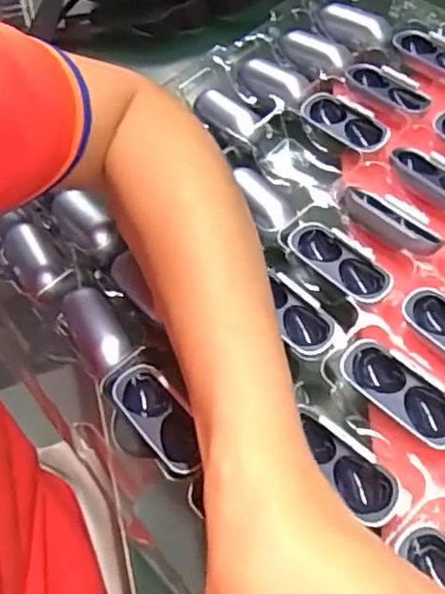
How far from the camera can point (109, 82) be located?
30.5 cm

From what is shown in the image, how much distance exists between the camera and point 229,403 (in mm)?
215

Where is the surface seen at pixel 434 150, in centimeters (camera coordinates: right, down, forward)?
(11.9, -8.2, 35.0)

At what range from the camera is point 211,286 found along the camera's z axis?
24.4 cm

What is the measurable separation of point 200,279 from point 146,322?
4.03 inches

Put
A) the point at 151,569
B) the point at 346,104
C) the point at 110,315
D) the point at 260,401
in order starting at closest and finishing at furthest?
the point at 260,401
the point at 151,569
the point at 110,315
the point at 346,104

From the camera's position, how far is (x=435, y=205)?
0.331m

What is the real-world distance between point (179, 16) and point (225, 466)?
405 millimetres

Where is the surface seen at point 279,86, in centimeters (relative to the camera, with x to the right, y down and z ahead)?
(3.7, -13.7, 40.5)

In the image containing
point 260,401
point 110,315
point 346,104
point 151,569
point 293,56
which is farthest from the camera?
point 293,56

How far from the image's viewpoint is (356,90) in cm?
38.5

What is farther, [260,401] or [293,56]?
[293,56]

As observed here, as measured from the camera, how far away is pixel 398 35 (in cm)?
40.7

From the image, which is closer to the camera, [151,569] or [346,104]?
[151,569]

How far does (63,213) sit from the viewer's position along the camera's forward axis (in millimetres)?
387

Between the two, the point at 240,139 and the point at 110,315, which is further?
the point at 240,139

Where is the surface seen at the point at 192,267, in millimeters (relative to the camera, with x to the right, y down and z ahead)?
(-11, -12, 248)

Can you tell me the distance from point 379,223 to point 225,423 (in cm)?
15.6

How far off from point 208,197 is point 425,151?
155mm

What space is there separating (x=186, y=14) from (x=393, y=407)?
363 mm

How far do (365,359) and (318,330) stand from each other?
0.092 feet

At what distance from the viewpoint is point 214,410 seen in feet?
0.702

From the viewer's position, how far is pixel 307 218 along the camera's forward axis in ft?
1.107
